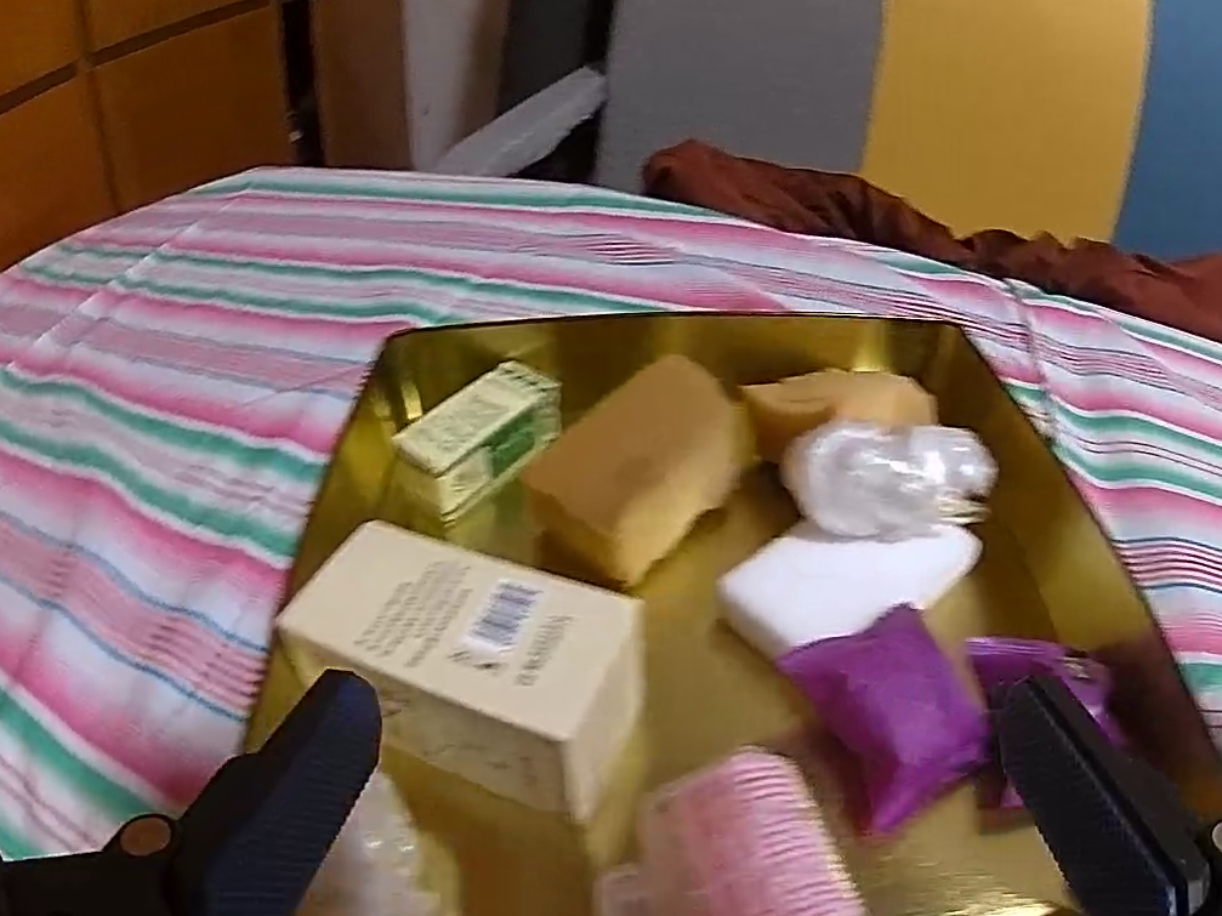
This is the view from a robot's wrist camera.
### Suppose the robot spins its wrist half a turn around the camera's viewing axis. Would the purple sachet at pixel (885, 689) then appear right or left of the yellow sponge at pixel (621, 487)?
left

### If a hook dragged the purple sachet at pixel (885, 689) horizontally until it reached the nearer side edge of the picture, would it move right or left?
right

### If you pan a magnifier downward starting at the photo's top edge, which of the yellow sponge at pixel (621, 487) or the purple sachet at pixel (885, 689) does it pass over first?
the yellow sponge

